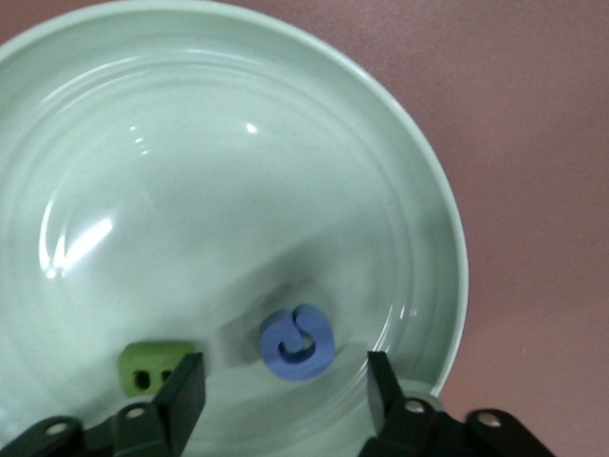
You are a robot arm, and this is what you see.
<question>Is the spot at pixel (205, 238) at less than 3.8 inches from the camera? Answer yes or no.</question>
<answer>no</answer>
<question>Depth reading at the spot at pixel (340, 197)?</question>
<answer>about 5.8 inches</answer>
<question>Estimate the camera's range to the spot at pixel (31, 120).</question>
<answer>about 5.3 inches</answer>
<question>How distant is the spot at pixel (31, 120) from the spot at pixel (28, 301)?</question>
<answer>about 2.9 inches</answer>
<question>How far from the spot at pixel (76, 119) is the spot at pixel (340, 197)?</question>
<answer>about 4.0 inches</answer>
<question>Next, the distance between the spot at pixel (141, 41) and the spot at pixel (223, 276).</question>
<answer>about 3.5 inches</answer>
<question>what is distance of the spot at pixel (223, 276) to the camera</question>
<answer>about 6.2 inches</answer>
